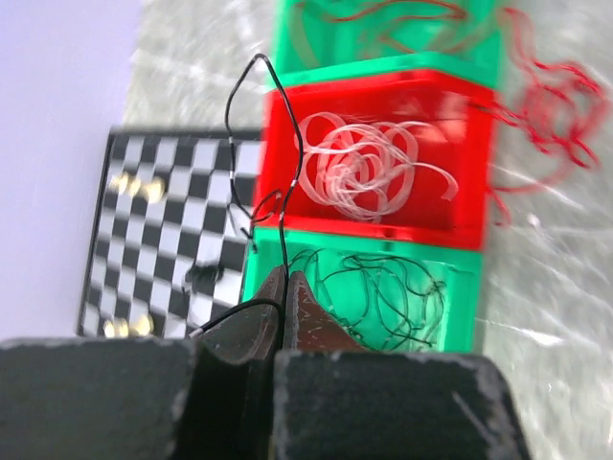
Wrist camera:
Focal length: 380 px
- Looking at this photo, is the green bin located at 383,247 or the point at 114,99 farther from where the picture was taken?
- The point at 114,99 lies farther out.
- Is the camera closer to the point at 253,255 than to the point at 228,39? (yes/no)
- yes
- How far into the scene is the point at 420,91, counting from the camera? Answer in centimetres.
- 27.4 centimetres, roughly.
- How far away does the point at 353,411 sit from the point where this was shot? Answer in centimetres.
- Approximately 3.1 centimetres.
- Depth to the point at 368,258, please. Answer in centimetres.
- 33.6 centimetres or so.
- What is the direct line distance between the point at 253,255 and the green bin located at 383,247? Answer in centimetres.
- Somewhere around 11.6 centimetres.
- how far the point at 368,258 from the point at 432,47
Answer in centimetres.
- I'd say 19.7 centimetres.
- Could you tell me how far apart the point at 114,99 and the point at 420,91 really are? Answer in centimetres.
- Around 48.7 centimetres.
